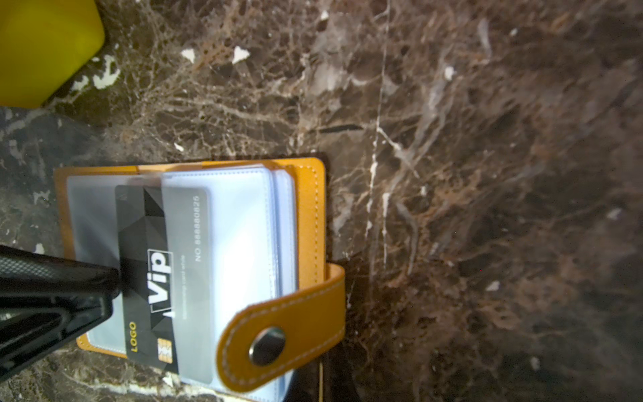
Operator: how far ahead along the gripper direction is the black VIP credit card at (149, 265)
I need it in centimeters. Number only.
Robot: 2.4
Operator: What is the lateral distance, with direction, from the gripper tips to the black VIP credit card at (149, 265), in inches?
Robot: left: 3.2
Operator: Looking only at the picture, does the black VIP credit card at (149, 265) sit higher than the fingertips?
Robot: yes
